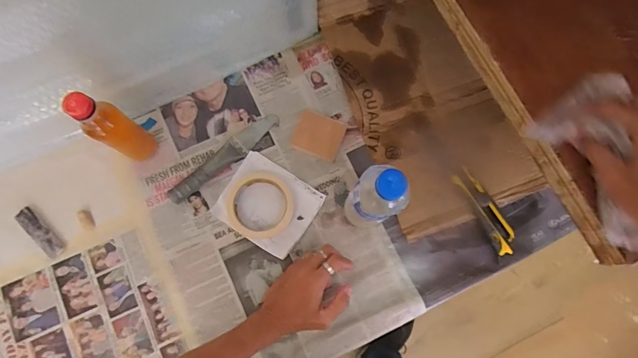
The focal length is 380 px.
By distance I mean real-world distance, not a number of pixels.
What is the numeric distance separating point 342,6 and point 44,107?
0.463 m

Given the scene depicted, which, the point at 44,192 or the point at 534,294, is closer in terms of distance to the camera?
the point at 44,192

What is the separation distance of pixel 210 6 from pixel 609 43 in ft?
1.544

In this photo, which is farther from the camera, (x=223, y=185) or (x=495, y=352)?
(x=495, y=352)

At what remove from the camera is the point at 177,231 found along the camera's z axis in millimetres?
570

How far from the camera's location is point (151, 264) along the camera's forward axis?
0.559m

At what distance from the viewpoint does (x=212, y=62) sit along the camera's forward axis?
0.599 meters

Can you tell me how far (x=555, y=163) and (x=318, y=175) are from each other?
12.76 inches

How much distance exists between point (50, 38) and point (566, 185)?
1.913 ft

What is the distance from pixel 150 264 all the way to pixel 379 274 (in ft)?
1.118

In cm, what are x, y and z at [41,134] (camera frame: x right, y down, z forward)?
(-41.3, -6.6, 55.9)

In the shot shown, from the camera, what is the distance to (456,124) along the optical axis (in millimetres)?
621

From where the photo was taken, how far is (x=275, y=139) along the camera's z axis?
0.609m

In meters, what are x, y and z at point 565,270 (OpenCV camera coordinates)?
(0.897, 0.334, 1.369)

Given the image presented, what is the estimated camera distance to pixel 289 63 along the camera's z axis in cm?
64.6

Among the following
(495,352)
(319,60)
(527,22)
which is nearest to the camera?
(527,22)

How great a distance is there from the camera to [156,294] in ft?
1.809

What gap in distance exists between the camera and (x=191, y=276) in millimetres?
557

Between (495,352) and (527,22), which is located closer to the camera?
(527,22)

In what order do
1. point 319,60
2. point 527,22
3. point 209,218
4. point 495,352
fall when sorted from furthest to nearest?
point 495,352
point 319,60
point 209,218
point 527,22

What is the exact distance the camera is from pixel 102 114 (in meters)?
0.463

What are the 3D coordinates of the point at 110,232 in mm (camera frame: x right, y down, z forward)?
(-316, 81, 569)

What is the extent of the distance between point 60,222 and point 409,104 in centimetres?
57.5
